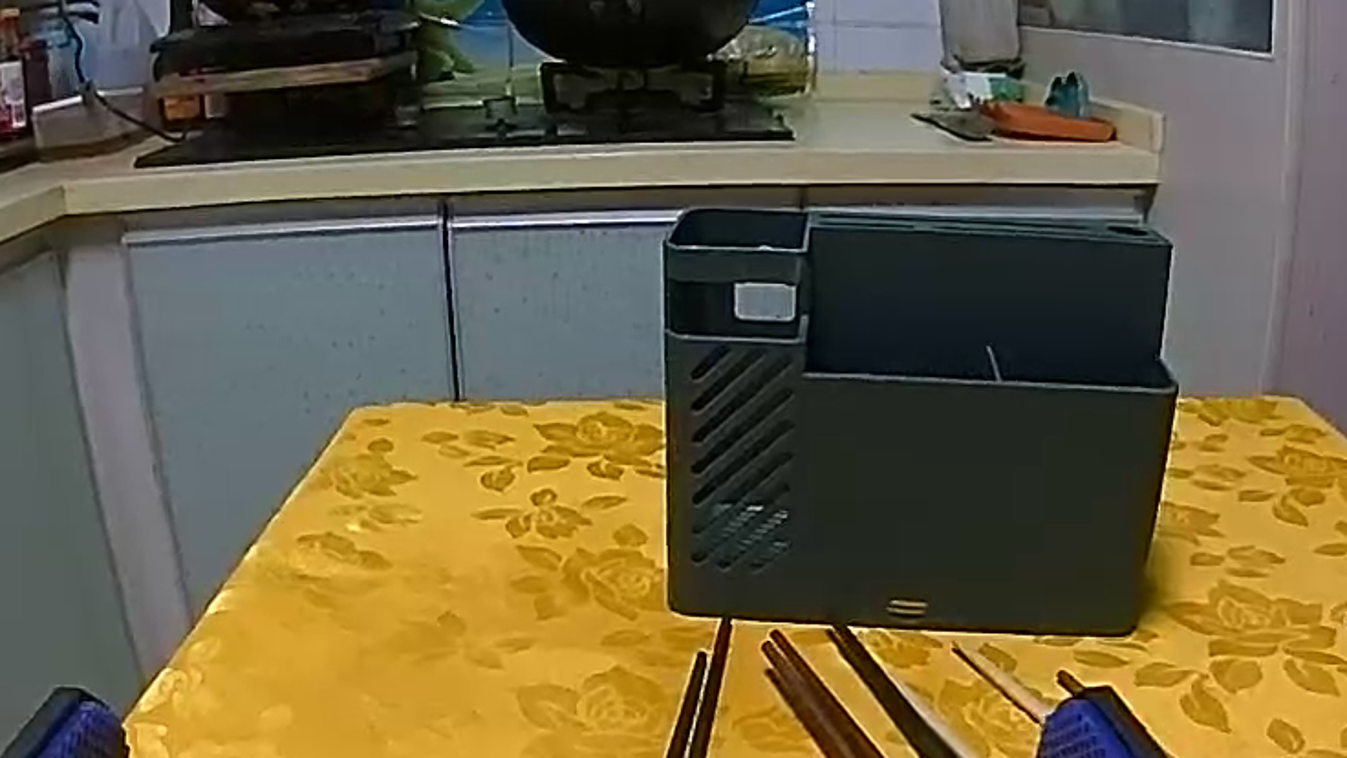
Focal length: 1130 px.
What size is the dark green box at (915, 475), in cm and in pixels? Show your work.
True size ≈ 17.3 cm
Edges: (910, 625), (925, 213)
Apparent size = √((925 - 910)² + (625 - 213)²) = 412 px
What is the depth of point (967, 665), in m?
0.431
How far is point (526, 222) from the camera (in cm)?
113.7
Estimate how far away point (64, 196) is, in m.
1.137
